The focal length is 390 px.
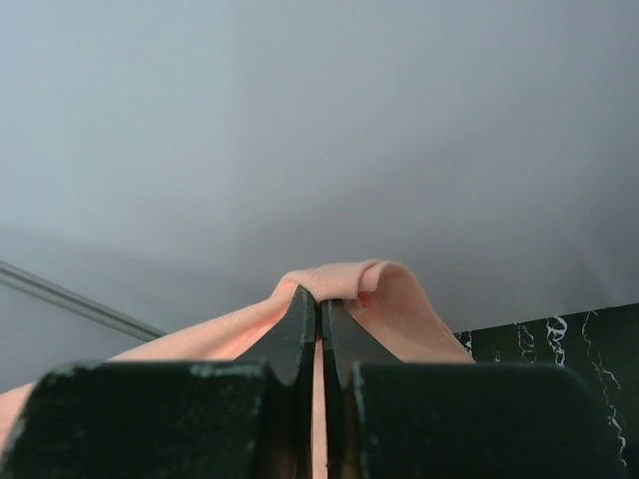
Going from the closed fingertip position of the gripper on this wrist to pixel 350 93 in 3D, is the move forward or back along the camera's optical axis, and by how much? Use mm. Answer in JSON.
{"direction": "forward", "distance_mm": 169}

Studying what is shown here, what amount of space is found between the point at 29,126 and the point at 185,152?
0.170 meters

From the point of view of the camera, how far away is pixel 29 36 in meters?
0.319

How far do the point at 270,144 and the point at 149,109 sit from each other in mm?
116

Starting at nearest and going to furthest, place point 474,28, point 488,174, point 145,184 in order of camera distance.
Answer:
point 474,28 → point 488,174 → point 145,184

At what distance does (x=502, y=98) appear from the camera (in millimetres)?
303

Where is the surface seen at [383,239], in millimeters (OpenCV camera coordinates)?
(74, -6, 478)

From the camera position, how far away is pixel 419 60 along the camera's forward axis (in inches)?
11.29

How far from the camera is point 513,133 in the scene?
32.7 centimetres

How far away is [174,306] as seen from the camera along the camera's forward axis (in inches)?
29.92

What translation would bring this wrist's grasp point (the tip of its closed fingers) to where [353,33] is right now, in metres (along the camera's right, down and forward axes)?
(0.024, -0.170, 0.128)

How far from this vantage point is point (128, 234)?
21.96 inches

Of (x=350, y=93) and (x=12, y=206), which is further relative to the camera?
(x=12, y=206)

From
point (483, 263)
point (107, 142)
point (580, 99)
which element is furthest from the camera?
point (483, 263)

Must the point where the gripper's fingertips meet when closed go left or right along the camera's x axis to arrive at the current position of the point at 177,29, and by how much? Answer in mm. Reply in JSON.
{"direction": "left", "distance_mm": 109}

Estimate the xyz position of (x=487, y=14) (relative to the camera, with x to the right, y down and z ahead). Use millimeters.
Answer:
(108, -151, 255)

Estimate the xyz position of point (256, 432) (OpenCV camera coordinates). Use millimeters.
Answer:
(-6, 17, 34)

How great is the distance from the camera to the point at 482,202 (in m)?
0.402

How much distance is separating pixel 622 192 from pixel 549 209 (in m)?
0.062

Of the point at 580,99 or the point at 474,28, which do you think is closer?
the point at 474,28

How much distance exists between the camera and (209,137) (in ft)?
1.253

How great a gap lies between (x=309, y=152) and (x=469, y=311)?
0.382 m

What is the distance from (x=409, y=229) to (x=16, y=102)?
0.429m

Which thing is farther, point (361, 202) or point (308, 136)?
point (361, 202)

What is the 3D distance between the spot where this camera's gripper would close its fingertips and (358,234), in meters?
0.332

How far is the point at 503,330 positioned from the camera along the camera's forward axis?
614mm

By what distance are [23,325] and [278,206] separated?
0.620 metres
